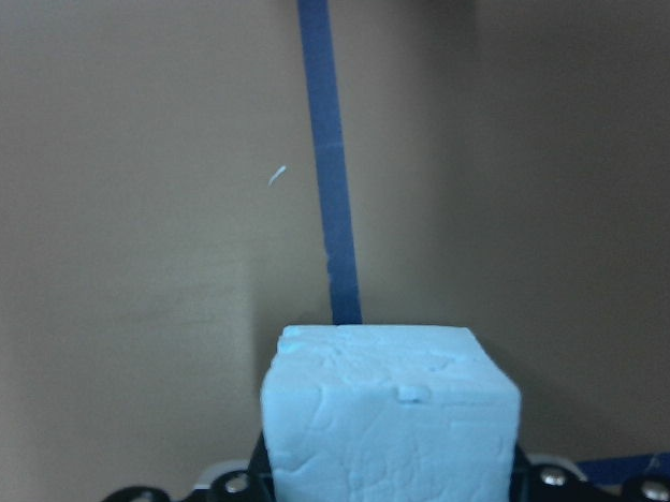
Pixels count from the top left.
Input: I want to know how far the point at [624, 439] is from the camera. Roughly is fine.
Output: It's 17cm away.
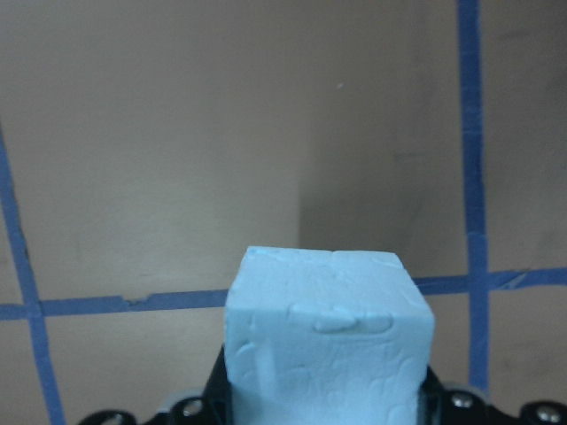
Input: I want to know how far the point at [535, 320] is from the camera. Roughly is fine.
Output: It's 21cm away.
